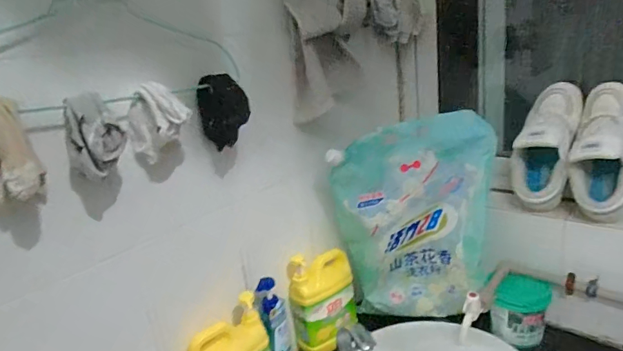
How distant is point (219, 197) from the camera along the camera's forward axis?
30.86 inches

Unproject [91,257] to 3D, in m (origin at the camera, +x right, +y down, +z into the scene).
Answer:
(-0.328, 0.122, 0.634)

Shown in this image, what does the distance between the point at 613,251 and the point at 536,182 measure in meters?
0.195

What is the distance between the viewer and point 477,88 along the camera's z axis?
3.470ft

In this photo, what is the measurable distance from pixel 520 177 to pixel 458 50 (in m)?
0.360

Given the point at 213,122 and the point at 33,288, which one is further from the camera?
the point at 213,122

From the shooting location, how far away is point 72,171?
22.54 inches

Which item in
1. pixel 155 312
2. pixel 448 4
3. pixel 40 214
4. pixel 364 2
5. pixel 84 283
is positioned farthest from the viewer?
pixel 448 4

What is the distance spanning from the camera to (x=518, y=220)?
919mm

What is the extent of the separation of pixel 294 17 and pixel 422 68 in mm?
457

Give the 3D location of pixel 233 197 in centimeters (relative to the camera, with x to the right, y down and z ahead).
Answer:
(-14.8, 4.1, 80.3)

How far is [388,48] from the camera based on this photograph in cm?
102.1

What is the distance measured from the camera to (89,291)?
0.644 metres

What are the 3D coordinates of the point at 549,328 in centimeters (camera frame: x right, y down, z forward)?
(52.6, 33.8, 94.1)

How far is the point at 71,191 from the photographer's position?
58.1 centimetres

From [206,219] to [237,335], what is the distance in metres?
0.216

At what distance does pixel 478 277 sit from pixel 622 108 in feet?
1.461

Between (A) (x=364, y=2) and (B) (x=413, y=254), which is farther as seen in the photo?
(B) (x=413, y=254)

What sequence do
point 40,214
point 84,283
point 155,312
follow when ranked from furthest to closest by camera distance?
point 155,312, point 84,283, point 40,214

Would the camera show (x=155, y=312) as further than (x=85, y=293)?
Yes

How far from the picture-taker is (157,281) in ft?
2.399

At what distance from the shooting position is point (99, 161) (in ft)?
1.801

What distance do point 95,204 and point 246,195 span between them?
0.279 m
